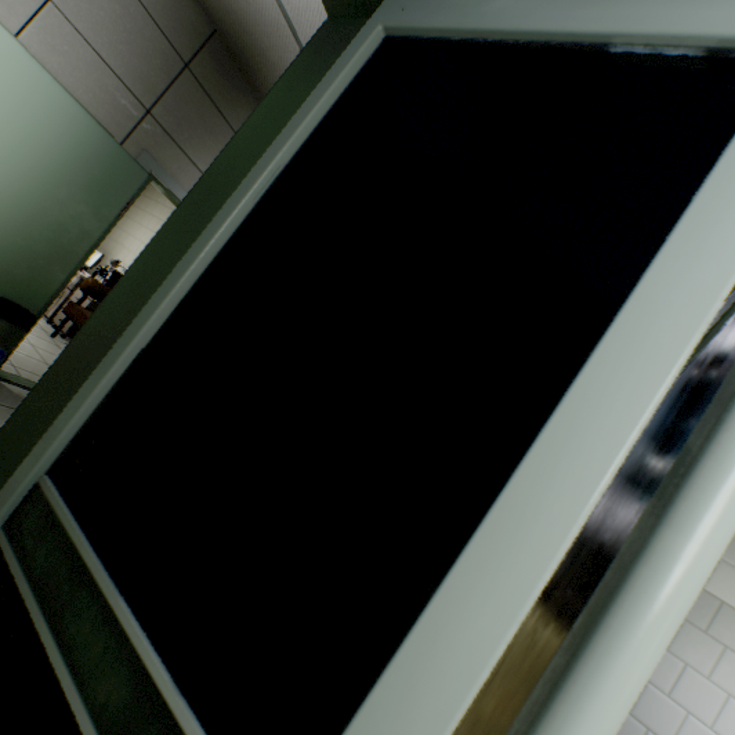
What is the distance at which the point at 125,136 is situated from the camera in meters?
3.41

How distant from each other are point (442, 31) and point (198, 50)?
3694 millimetres

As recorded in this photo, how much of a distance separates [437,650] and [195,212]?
0.88 meters

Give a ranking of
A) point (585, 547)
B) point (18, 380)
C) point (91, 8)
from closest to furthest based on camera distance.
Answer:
point (585, 547), point (91, 8), point (18, 380)

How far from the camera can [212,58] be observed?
3.64m

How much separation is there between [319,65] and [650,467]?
3.25 feet

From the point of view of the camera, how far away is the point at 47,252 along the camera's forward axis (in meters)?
3.23

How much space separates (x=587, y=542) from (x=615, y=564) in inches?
17.2

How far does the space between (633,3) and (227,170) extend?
0.73 meters

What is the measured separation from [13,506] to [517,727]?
80 centimetres

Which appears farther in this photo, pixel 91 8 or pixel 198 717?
pixel 91 8

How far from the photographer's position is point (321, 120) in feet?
2.77

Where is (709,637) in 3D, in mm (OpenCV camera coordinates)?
(2318, 1841, 3068)

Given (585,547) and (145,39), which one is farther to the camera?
(145,39)

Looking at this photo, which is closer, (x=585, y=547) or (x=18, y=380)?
(x=585, y=547)

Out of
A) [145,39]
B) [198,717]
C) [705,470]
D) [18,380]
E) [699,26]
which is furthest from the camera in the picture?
[18,380]

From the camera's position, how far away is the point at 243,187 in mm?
809

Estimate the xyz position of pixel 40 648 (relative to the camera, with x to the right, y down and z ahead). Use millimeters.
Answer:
(-467, 401, 604)

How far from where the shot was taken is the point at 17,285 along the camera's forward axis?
3.18 metres

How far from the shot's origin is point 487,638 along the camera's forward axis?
398mm

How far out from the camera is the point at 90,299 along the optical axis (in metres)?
6.14

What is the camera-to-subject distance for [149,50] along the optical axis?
3295 mm

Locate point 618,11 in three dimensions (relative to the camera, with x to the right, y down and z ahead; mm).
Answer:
(347, -495, 640)
